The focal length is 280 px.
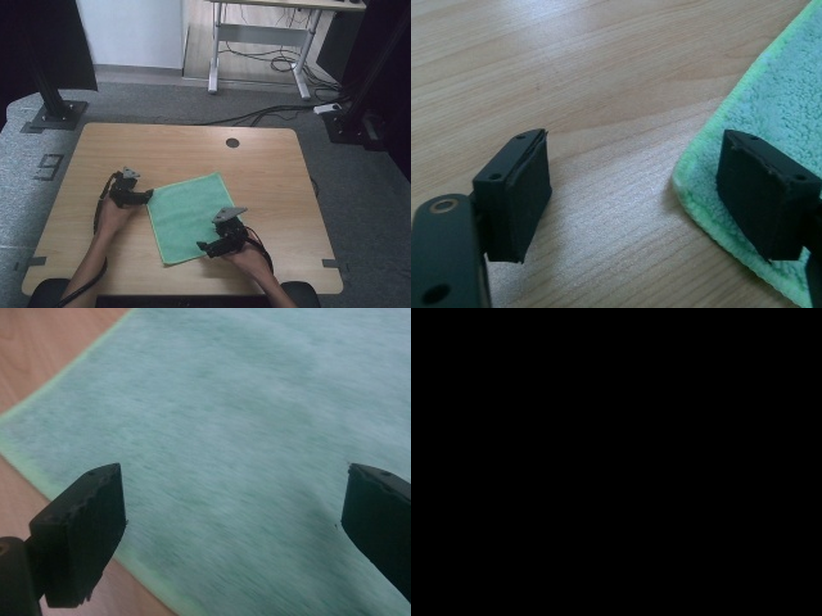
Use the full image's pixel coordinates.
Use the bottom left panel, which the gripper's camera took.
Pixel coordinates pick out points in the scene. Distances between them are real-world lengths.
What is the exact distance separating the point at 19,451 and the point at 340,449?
164mm

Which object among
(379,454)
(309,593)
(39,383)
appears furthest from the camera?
(39,383)

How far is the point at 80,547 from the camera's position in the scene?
0.219 feet

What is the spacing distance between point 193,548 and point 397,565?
0.073 metres

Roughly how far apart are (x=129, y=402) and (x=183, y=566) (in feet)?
0.305

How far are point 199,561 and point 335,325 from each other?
0.513 feet

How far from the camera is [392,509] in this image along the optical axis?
71mm

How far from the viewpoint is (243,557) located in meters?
0.114

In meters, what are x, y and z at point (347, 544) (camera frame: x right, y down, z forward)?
(0.058, 0.034, 0.112)

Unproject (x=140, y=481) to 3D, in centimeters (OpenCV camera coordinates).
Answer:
(-3.1, 0.9, 13.4)

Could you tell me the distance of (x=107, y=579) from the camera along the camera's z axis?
11.6 centimetres

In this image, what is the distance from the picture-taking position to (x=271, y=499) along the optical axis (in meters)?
0.123

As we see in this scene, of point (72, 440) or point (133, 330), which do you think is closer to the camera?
point (72, 440)

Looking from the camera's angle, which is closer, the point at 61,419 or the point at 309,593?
the point at 309,593

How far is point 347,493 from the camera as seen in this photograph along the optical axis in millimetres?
89

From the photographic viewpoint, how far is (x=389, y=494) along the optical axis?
71 millimetres

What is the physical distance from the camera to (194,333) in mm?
176
